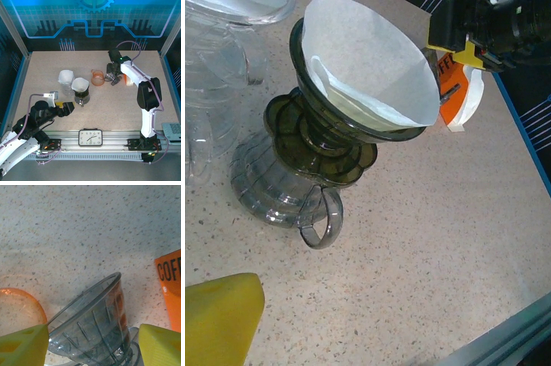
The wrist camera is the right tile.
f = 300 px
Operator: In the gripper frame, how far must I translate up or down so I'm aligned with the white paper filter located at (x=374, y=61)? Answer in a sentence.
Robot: Go 5.2 cm up.
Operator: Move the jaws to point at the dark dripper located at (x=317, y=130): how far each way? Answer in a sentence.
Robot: That's 6.6 cm left and 0.9 cm up.
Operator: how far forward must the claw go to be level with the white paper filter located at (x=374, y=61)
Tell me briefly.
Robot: Approximately 17.7 cm.
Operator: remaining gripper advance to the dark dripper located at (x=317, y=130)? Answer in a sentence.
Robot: It's 13.9 cm.
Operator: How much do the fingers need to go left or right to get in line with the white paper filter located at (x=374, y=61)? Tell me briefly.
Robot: From here, 2.7 cm left.
